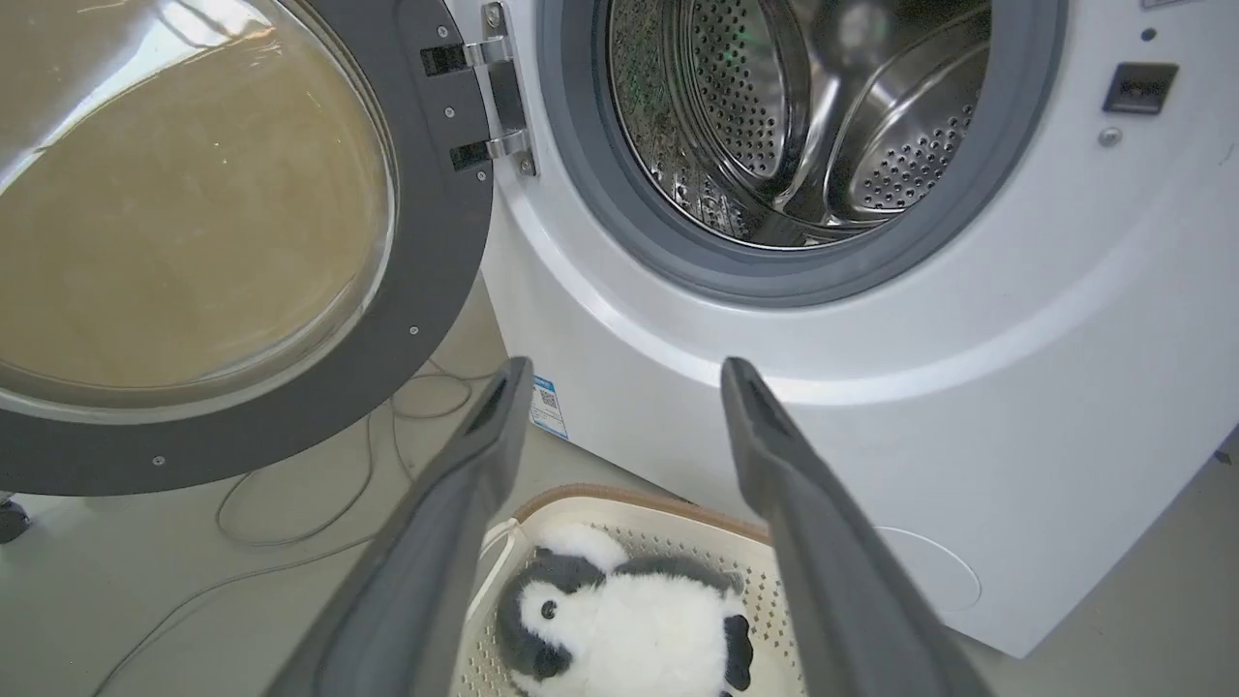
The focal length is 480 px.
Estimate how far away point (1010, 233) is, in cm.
26.0
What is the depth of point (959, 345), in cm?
30.5
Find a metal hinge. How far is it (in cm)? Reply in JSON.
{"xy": [488, 54], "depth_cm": 38.3}
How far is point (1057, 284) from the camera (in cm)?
25.6
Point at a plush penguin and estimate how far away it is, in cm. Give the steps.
Position in the image: (634, 632)
Opposite edges: (497, 621), (747, 621)
Size in pixels = 747 − 497 = 250 px
Physical size ≈ 20.9 cm
Depth = focal length × physical size ÷ size in pixels = 480 × 20.9 ÷ 250 = 40.1 cm
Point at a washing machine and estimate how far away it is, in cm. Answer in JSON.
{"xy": [879, 195], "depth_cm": 62.1}
